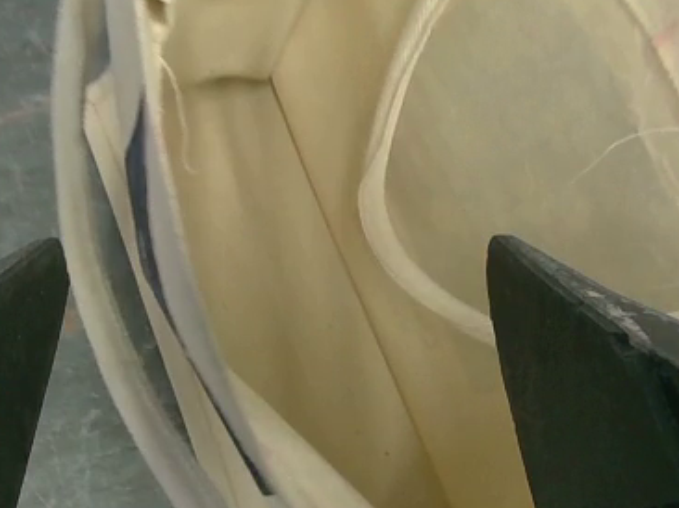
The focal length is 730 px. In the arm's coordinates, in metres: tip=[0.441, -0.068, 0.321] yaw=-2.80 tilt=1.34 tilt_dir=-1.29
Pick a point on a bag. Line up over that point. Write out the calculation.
Bag: at (397, 17)
Spot straight below the gripper: (149, 417)
Offset right in the image ≈ 0.095 m
Offset up in the image ≈ 0.168 m
Image right, in the arm's axes = (cos(yaw), sin(yaw)) = (cos(-2.80), sin(-2.80)) = (-0.942, -0.335)
Image up, in the arm's axes = (-sin(yaw), cos(yaw)) = (0.335, -0.942)
Move = offset right × image right + offset up × image up = 0.095 × (-0.942, -0.335) + 0.168 × (0.335, -0.942) = (-0.033, -0.190) m
Goal = tip + move = (0.441, -0.068) + (-0.033, -0.190) = (0.408, -0.258) m
Distance to move = √((-0.033)² + (-0.190)²) = 0.193 m
Lined up before moving (within 0.02 m)? 0.193 ≥ 0.02, so no
